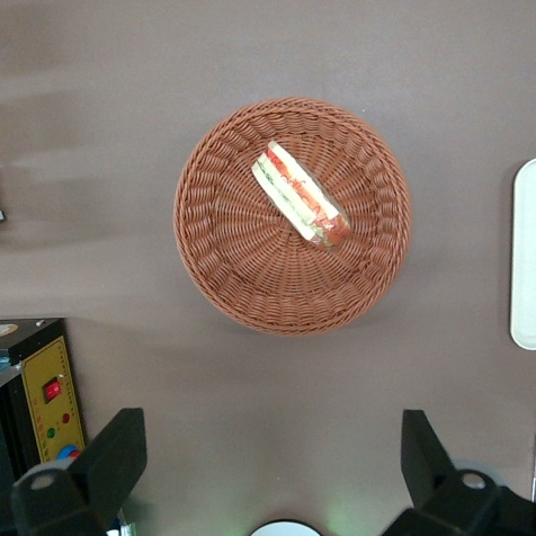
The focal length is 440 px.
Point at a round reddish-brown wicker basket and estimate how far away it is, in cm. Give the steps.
Position in the image: (229, 265)
Endpoints: (173, 216), (411, 216)
Apparent span = 411 − 173 = 238 px
Real span ≈ 29.3 cm
Distance = focal length × real span / apparent span = 440 × 29.3 / 238 = 54.2 cm
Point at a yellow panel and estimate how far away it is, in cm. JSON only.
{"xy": [42, 389], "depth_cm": 57.9}
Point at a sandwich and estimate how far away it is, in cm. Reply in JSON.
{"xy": [301, 207], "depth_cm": 47.4}
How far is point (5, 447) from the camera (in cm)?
53.9
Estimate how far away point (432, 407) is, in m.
0.65
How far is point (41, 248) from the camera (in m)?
0.61
